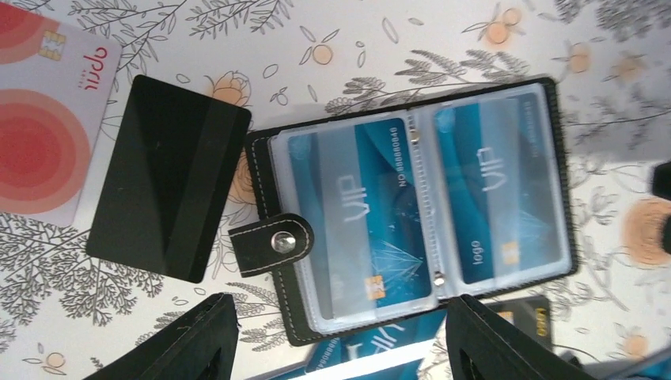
Keeping the camera still, which direction would the black card at (166, 178) have to move to be centred left-to-right in the image? Answer left or right. Answer: right
Going by the image alone, is the black card at (166, 178) on the right or the left of the blue card at (372, 351)? Answer: left
Which way, up or down in the image, would the black card at (166, 178) have to slide to end up at the blue card at (372, 351)? Answer: down
